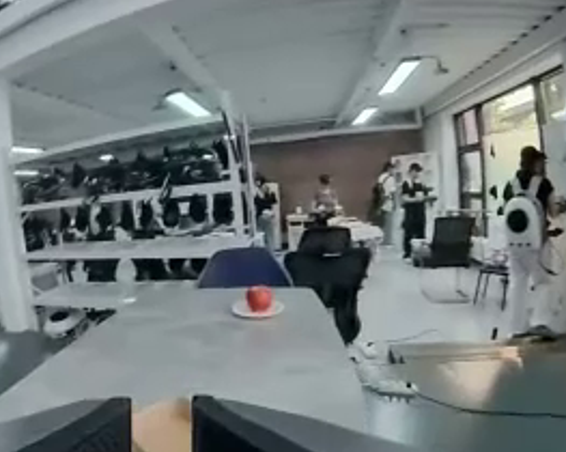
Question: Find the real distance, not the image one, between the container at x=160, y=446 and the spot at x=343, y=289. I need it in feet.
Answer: 5.7 feet.

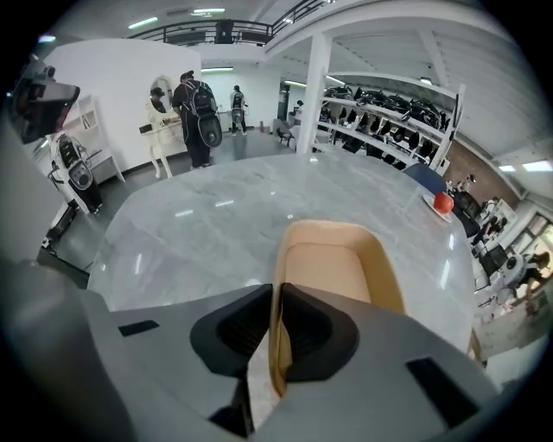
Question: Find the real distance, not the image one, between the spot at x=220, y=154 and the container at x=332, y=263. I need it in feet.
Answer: 10.1 feet.

